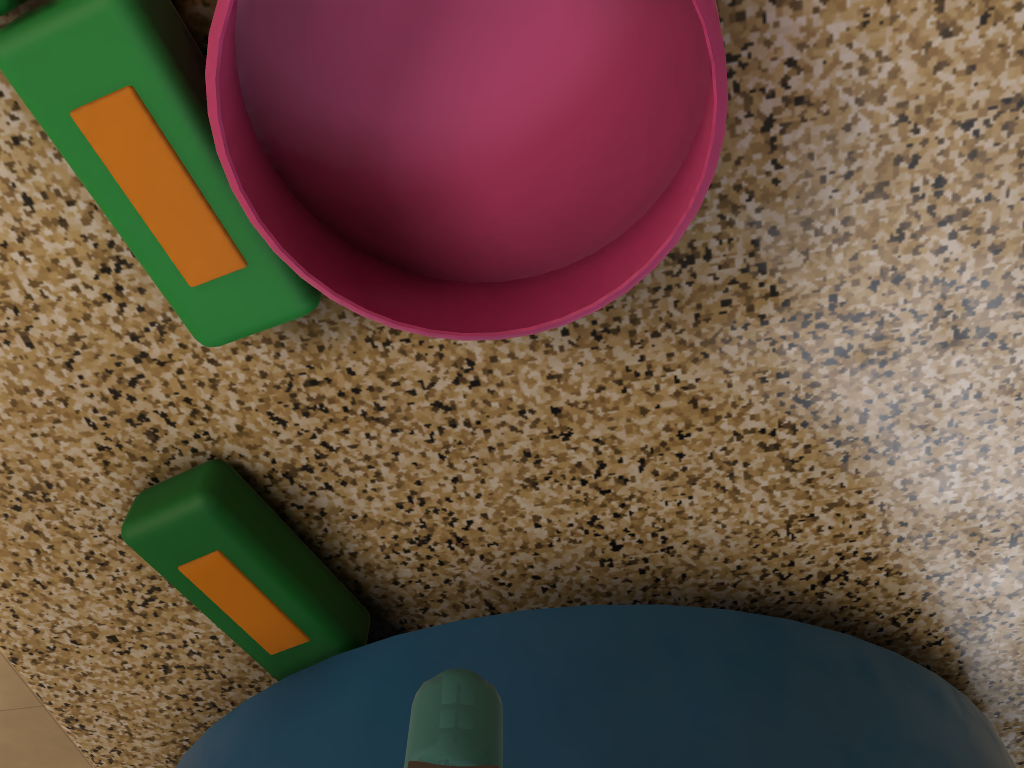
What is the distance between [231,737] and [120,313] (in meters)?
0.22

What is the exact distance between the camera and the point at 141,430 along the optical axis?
17.04 inches

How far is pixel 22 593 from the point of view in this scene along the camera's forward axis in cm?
50.0

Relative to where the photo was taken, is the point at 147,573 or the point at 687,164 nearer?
the point at 687,164

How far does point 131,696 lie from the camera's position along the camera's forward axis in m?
0.55

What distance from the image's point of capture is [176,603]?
1.650 feet

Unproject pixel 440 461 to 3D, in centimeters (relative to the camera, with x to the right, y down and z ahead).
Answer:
(-3.3, 3.6, 44.2)

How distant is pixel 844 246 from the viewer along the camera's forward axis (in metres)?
0.37

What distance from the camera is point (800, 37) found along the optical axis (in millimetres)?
326

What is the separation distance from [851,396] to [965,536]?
0.371ft

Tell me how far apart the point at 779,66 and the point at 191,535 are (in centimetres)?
31.2

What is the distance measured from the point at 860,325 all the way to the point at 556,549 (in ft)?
0.60

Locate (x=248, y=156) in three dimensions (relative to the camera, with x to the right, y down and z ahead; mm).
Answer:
(-91, -78, 327)

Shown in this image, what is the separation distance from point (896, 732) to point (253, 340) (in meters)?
0.33

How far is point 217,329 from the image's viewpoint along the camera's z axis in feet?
1.18

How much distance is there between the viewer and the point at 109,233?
374mm

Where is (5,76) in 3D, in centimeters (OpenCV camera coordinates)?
(-16.4, -10.0, 30.8)

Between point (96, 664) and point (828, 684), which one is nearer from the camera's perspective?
point (828, 684)

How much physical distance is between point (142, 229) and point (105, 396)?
0.12 metres

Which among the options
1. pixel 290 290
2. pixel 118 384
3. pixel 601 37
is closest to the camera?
pixel 601 37

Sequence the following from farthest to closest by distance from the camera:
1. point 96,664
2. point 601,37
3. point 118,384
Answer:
point 96,664 > point 118,384 > point 601,37

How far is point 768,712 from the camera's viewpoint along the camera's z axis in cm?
40.9

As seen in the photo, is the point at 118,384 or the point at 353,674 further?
the point at 353,674
